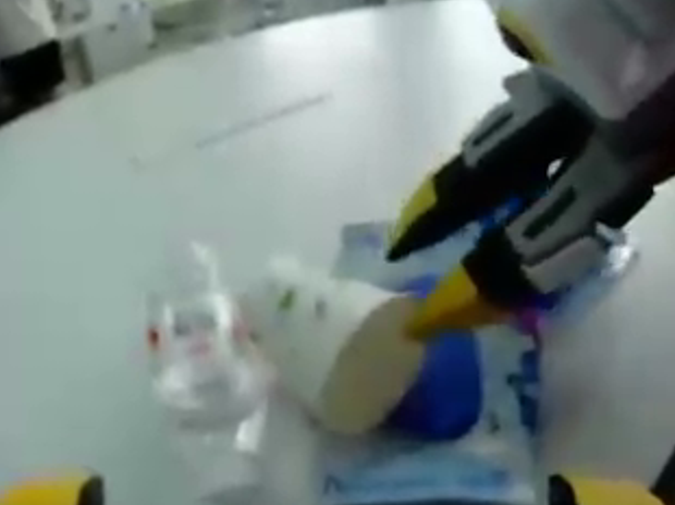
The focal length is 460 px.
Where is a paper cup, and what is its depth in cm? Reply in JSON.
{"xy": [332, 336], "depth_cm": 18.9}
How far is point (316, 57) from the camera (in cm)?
80.2
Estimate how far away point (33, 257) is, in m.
0.399
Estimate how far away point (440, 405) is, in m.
0.229
